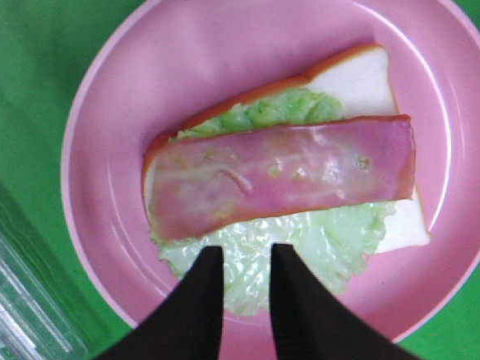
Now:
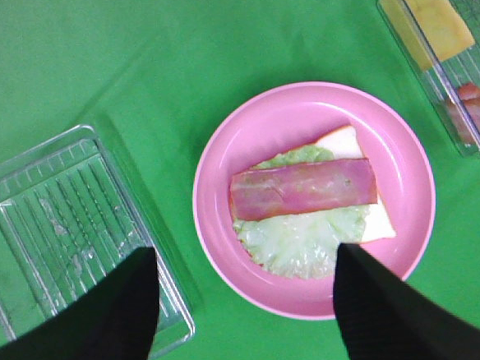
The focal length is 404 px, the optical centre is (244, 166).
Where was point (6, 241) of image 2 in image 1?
out of view
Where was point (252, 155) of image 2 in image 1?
[185, 97]
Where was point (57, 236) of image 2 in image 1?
out of view
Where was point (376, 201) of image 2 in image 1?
[409, 195]
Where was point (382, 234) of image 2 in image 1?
[408, 242]
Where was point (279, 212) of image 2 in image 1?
[237, 217]
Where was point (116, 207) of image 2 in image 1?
out of view
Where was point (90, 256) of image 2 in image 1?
out of view
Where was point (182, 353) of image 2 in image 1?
out of view
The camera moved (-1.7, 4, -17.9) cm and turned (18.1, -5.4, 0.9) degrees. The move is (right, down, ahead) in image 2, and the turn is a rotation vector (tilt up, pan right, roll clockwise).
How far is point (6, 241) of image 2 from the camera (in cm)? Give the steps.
Same point in image 1: out of view, so can't triangulate
Estimated depth ≈ 37.2 cm
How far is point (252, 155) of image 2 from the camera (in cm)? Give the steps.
Same point in image 1: (185, 97)
Lens distortion: small
Without the rotation = (185, 97) rotated by (-18.1, 5.4, -0.9) degrees = (224, 226)
Parallax in y = 226 − 155 = 71 px
Pixels from centre = 226 − 166 = 60 px
Depth = (focal length × move down − pixels from centre × move ahead) ÷ parallax = (404 × 4 − 60 × (-17.9)) ÷ 71 = (1616 − (-1074)) ÷ 71 = 2690 ÷ 71 = 37.9 cm
